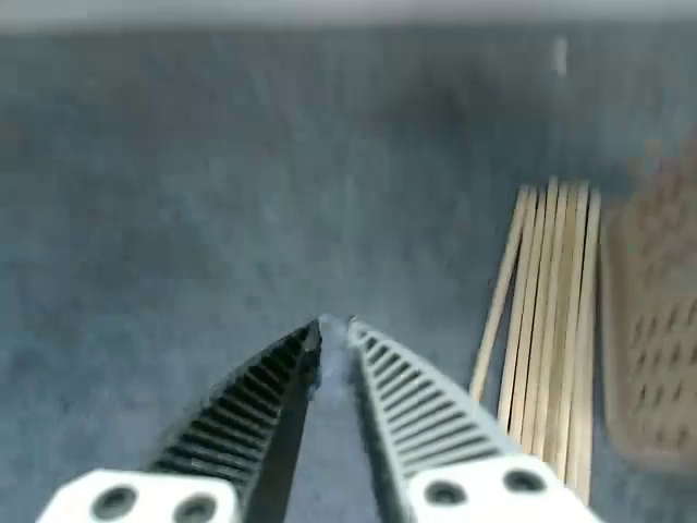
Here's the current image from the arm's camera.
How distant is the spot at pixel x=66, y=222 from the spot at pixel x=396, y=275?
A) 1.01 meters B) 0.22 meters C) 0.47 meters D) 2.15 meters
B
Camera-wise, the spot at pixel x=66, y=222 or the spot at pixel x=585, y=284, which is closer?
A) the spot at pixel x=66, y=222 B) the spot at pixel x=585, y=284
B
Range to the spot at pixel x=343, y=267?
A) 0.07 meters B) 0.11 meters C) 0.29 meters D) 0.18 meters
C
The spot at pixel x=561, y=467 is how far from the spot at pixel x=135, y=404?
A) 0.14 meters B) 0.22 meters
B
